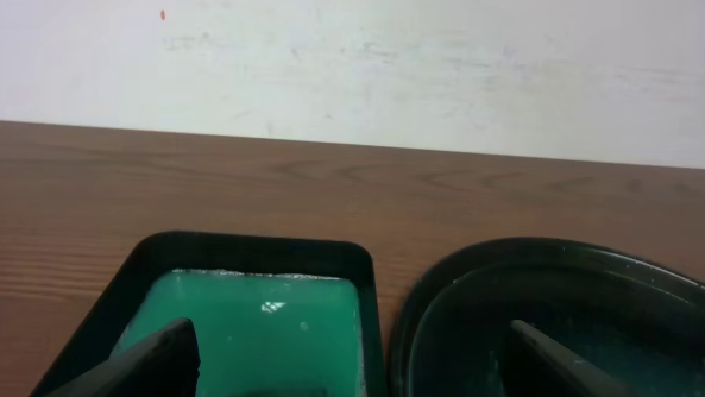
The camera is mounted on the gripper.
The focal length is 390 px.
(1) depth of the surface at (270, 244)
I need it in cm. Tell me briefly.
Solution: Seen from the camera, the surface at (270, 244) lies at a depth of 32.2 cm.
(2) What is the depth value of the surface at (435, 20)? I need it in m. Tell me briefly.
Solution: Measured from the camera, the surface at (435, 20) is 0.531 m away.
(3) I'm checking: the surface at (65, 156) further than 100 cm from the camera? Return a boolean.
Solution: false
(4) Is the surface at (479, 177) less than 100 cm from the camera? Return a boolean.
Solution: true
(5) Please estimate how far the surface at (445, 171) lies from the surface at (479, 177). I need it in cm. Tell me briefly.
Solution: Taking depth into account, the surface at (445, 171) and the surface at (479, 177) are 5.0 cm apart.
